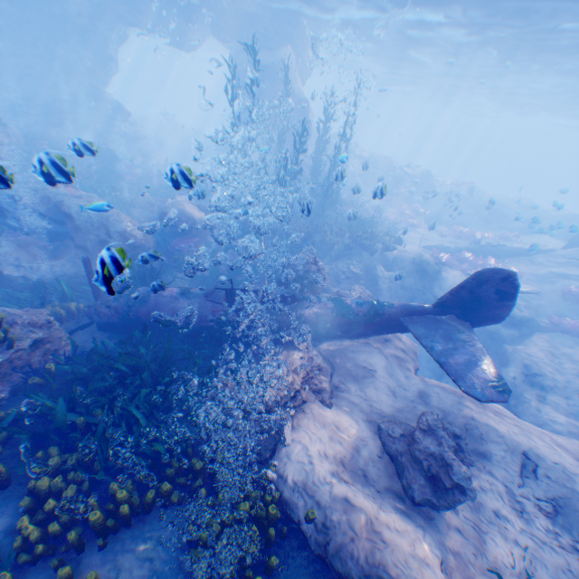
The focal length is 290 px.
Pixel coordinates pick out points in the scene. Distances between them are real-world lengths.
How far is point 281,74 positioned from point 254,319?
21822mm

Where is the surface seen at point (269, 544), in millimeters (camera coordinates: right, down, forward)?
(-304, 3807, 4328)

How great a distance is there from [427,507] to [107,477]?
527cm

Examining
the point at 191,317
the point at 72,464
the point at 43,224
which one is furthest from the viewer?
the point at 43,224

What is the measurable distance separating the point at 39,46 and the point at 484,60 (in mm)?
34967

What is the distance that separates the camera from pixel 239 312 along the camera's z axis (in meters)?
7.33

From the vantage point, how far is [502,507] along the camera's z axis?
5.20 meters

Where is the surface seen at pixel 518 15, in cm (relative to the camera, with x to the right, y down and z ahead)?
(1252, -1494, 1580)

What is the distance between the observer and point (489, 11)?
15.9 m

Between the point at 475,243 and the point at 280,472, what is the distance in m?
19.5

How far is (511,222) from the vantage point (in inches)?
1056

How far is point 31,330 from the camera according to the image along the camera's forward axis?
6137mm

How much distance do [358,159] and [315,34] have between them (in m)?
11.3

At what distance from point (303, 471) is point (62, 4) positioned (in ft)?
105

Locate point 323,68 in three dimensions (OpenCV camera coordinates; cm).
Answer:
(466, -3040, 3978)

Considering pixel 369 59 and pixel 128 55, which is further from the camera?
pixel 128 55

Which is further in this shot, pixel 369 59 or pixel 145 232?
pixel 369 59

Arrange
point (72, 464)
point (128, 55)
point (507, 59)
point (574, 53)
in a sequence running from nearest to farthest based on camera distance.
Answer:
point (72, 464), point (574, 53), point (507, 59), point (128, 55)

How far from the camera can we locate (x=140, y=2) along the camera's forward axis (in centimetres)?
2055

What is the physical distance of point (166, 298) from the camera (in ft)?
24.8

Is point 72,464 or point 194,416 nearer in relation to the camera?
point 72,464

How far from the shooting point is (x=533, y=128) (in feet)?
187

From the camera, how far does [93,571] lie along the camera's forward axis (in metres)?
3.70
